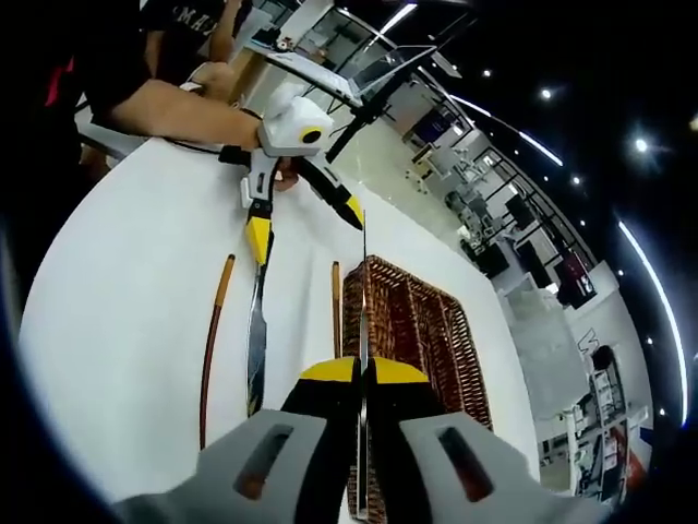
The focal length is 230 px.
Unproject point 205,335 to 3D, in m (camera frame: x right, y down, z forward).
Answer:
(-0.142, 0.074, 0.164)

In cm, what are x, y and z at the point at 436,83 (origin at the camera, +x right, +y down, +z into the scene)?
(178.6, -403.2, 408.9)

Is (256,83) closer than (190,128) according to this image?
No

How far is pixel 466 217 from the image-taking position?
4.610m

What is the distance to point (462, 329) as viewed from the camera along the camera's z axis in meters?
0.396

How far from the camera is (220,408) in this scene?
0.134 m

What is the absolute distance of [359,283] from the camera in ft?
0.952

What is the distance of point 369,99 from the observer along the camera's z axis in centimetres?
59.9

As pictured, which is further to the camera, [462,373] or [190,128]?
[462,373]

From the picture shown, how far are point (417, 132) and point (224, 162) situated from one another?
18.844ft

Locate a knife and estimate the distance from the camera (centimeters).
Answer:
(363, 278), 28.5 centimeters

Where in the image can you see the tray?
(420,328)

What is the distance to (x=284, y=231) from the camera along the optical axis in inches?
11.98

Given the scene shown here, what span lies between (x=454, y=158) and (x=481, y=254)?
1.895 m

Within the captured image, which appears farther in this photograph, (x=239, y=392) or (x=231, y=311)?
(x=231, y=311)

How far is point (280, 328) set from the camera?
0.227m

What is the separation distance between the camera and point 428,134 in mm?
4924

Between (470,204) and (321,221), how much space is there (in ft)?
16.609

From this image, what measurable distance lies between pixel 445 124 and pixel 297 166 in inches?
227.26
